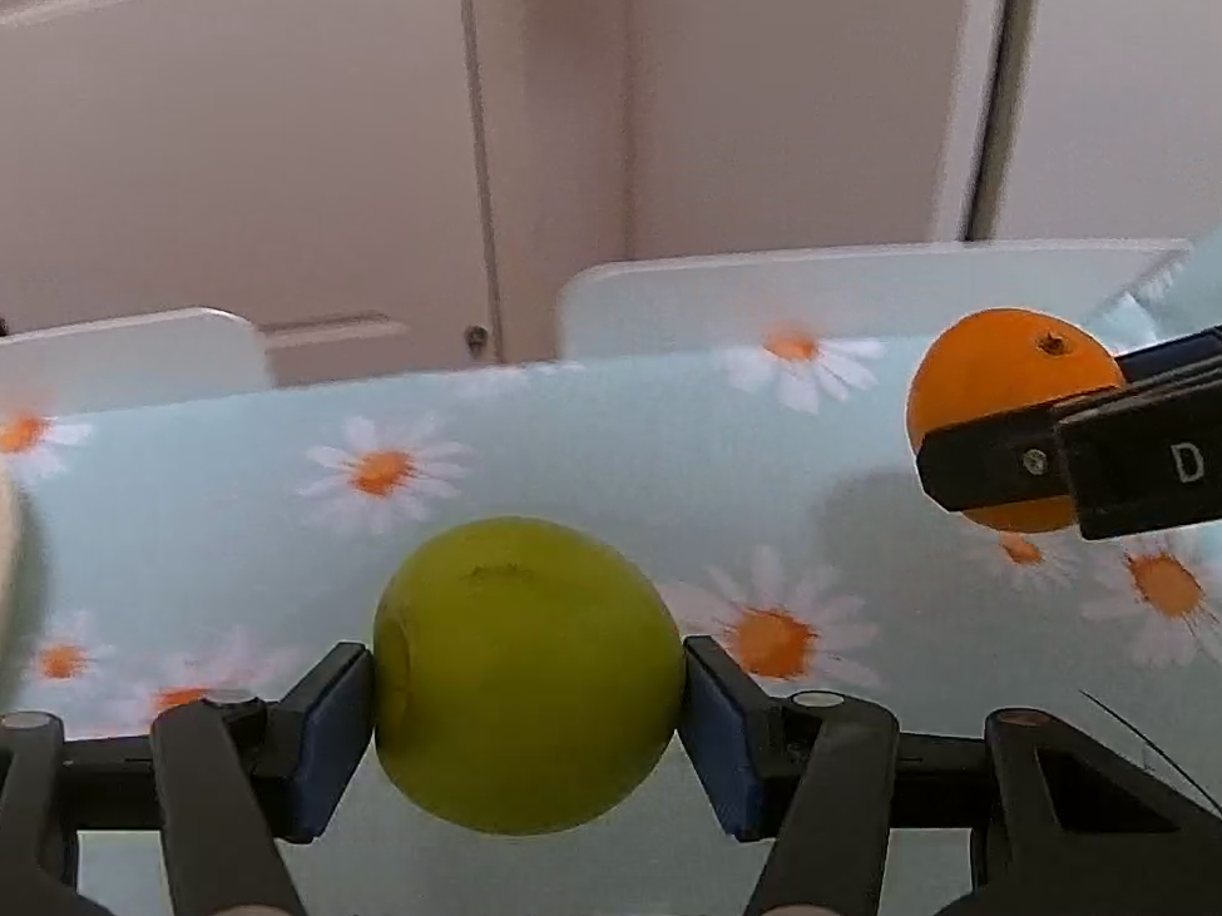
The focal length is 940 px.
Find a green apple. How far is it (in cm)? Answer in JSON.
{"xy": [528, 664], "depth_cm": 12.6}
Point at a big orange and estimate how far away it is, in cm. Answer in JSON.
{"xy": [1009, 359], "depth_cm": 18.6}
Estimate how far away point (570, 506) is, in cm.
28.1
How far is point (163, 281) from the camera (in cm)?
126.0
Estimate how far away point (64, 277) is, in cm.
123.1
